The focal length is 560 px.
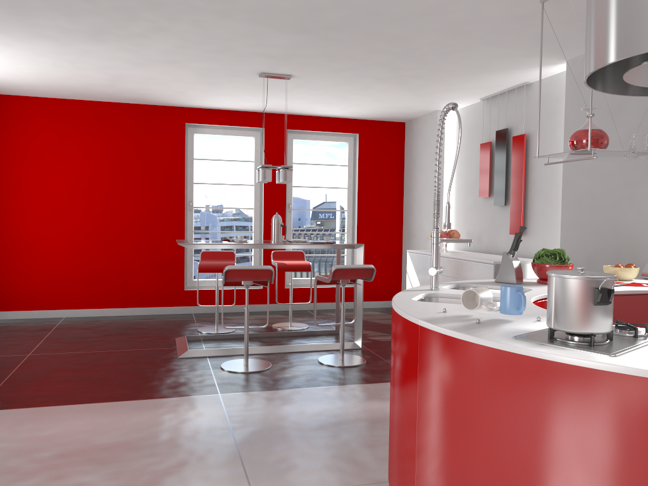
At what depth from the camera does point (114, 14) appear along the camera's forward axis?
3831 mm

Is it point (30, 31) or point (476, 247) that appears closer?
point (30, 31)

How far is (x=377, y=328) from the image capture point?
20.8 feet

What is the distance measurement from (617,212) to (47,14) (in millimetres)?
4323

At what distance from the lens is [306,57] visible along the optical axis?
4.78m

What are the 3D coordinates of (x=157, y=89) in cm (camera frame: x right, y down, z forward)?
(-180, -166, 607)

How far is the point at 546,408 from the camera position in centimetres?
152

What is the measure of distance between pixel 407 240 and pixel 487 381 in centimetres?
614

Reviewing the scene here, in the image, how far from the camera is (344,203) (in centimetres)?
779

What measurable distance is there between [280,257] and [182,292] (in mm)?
1509

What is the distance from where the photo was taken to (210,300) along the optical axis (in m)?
7.21

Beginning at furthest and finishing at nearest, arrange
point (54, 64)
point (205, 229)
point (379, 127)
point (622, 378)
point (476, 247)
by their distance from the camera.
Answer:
point (379, 127) → point (205, 229) → point (476, 247) → point (54, 64) → point (622, 378)

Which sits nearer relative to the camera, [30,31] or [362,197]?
[30,31]

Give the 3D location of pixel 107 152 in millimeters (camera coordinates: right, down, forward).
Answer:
(-2622, -1091, 6789)

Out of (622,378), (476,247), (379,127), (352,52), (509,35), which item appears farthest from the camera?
(379,127)

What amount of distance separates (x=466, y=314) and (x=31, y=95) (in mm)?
6209

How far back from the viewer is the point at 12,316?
6565 millimetres

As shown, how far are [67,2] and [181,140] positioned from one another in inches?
135

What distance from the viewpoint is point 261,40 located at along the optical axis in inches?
170

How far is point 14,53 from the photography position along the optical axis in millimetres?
4793

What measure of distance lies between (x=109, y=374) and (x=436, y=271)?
9.35 feet

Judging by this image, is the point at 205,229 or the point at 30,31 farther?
the point at 205,229

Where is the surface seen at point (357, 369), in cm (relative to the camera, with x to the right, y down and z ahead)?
(28, 104, 460)
